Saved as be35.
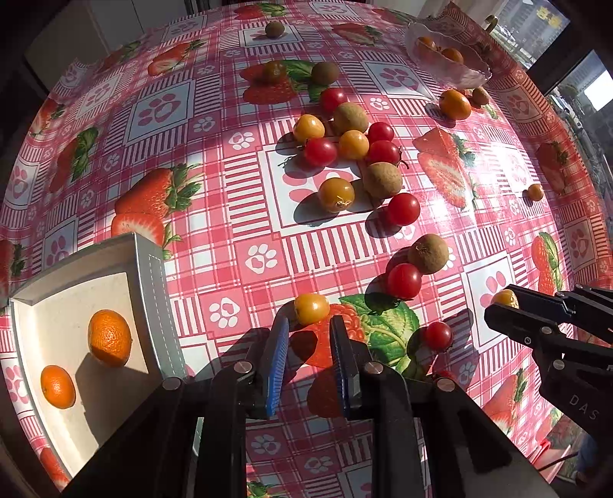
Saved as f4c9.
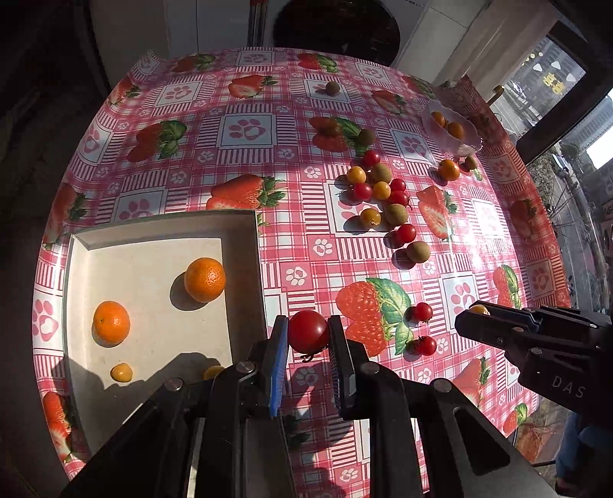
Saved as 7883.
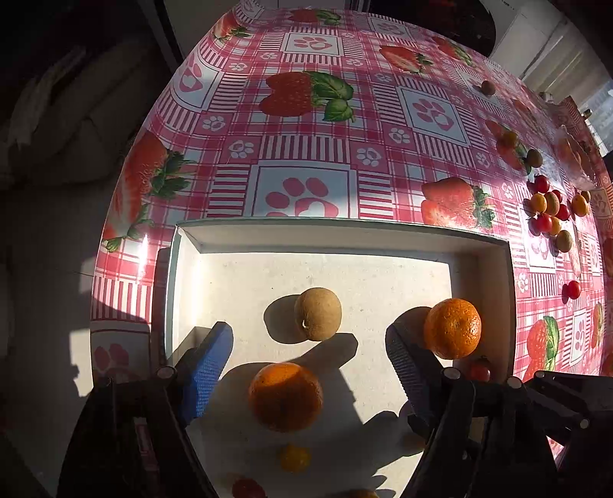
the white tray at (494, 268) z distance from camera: 13.4 cm
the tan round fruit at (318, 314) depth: 11.6 cm
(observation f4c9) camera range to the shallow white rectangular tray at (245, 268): 21.8 cm
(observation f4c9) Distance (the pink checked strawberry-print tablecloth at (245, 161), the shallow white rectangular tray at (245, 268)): 13.2 cm
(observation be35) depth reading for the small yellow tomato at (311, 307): 12.9 cm
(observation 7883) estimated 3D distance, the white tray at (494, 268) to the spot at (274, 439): 19.3 cm
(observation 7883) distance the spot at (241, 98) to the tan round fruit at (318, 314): 19.9 cm
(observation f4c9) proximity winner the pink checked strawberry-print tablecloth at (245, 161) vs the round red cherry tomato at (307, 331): The round red cherry tomato
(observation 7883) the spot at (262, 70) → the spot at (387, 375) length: 29.7 cm
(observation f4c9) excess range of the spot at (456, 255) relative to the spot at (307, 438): 9.3 cm
